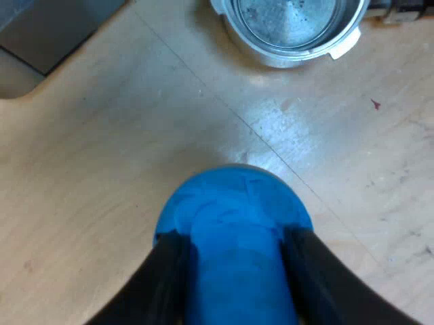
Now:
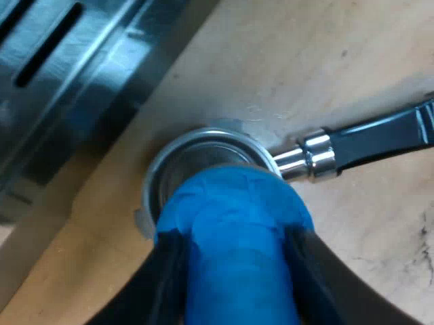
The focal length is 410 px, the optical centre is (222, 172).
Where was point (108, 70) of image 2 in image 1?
out of view
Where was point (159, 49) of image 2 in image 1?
out of view
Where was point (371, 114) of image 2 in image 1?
out of view
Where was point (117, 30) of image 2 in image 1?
out of view
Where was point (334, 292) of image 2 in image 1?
on the gripper
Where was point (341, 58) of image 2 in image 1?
out of view
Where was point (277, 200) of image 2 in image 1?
moved
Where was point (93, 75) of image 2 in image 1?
out of view
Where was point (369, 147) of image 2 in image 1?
out of view
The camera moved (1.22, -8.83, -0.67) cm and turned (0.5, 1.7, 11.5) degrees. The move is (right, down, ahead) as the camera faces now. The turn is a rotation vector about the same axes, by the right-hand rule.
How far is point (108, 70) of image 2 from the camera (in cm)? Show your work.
Same point in image 1: out of view, so can't triangulate
Estimated depth ≈ 15.2 cm
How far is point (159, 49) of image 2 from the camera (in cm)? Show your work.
Same point in image 1: out of view, so can't triangulate
Estimated depth ≈ 16.3 cm
